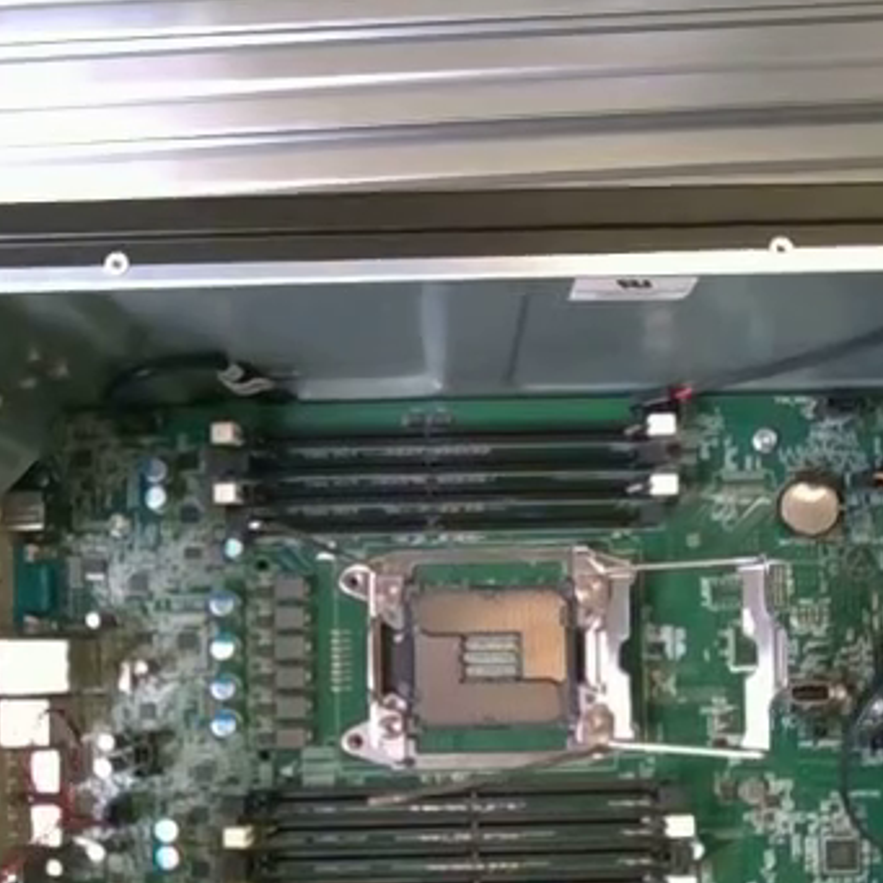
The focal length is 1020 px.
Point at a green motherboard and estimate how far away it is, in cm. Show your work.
Position in the image: (444, 682)
Opposite edges: (66, 779), (839, 724)
Size in pixels = √((839 − 66)² + (779 − 724)²) = 775 px
Actual size ≈ 27.1 cm
Depth = focal length × actual size / size in pixels = 1020 × 27.1 / 775 = 35.7 cm
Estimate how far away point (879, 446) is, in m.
0.36
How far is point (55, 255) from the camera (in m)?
0.21
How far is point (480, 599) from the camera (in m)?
0.36
